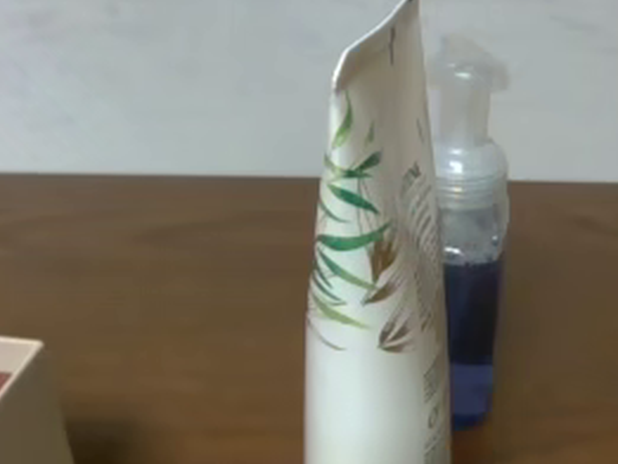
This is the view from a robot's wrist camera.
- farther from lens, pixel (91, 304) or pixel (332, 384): pixel (91, 304)
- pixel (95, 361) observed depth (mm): 414
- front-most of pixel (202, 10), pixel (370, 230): pixel (370, 230)
